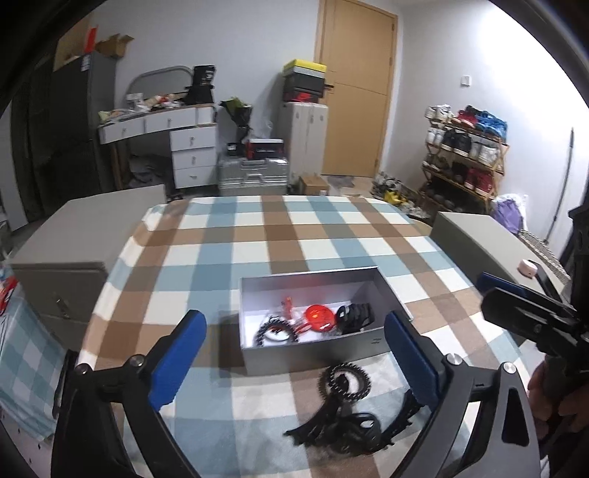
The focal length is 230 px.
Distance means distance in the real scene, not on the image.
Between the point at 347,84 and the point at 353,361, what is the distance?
7.815 ft

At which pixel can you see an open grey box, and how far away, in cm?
(313, 355), 20.8 cm

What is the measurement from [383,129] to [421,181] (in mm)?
768

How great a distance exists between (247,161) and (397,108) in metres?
1.833

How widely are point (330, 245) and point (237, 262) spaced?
0.182m

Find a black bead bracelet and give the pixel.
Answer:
(274, 330)

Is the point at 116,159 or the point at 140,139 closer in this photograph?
the point at 116,159

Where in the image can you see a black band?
(355,318)

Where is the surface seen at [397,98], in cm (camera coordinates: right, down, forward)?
(112.1, -168.1, 189.3)

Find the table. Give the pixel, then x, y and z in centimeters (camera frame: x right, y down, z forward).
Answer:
[279, 228], at (-3.2, -4.9, 47.9)

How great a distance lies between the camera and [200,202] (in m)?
0.552

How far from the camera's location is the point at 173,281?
1.050 feet

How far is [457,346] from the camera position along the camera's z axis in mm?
249

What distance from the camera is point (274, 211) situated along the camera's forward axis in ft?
1.769

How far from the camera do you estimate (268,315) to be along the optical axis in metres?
0.285

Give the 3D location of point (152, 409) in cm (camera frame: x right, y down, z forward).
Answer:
(-4.2, 4.6, 4.4)

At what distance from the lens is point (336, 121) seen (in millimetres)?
1989

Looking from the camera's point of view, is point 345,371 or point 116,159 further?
point 116,159

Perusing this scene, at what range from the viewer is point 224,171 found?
1.351m

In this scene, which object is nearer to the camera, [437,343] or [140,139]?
[437,343]

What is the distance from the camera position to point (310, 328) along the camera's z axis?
27.2 cm
